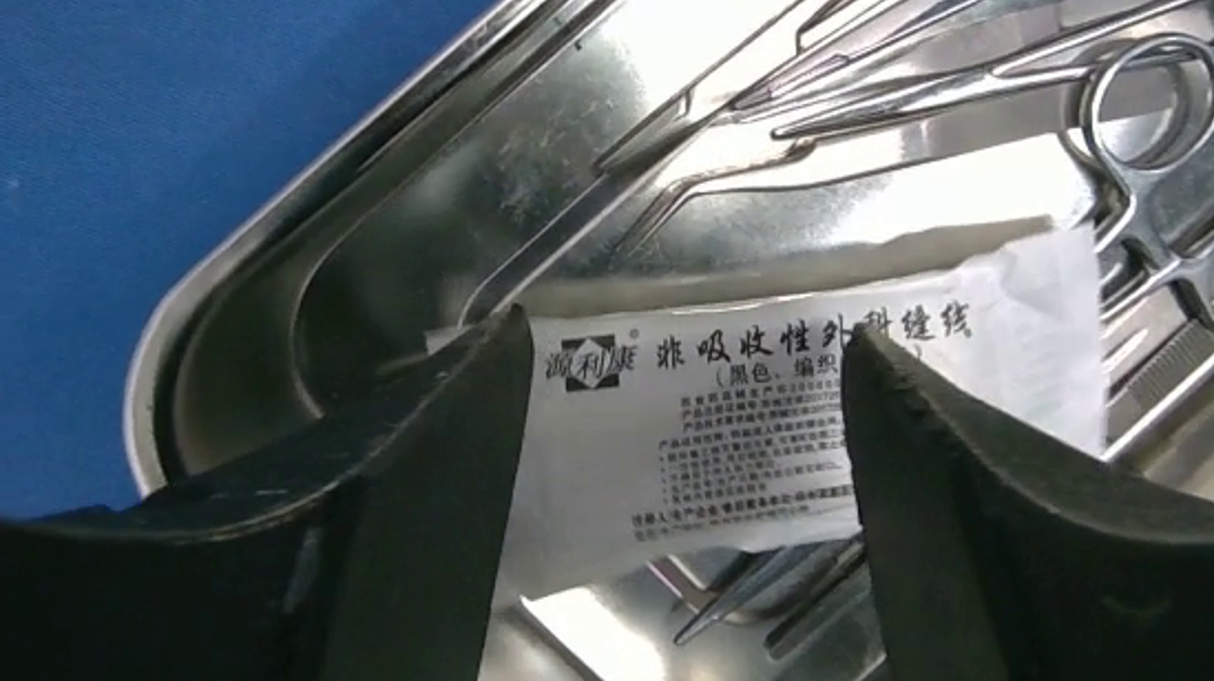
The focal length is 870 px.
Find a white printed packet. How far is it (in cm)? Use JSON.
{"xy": [686, 432], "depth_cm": 15.8}
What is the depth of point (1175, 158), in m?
0.179
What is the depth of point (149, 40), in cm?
15.0
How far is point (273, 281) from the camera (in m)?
0.157
